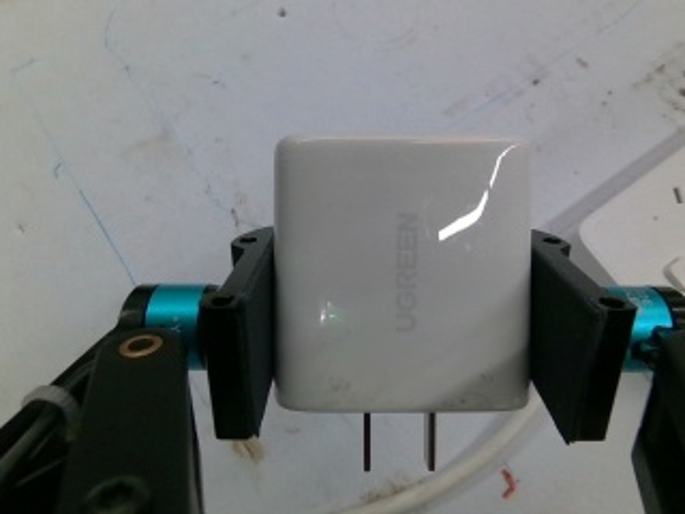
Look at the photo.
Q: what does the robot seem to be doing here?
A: gripping a wall charger
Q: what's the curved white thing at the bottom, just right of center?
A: a white cable
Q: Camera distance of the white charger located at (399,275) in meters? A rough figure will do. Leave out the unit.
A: 0.09
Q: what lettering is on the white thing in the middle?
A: UGREEN, in grey
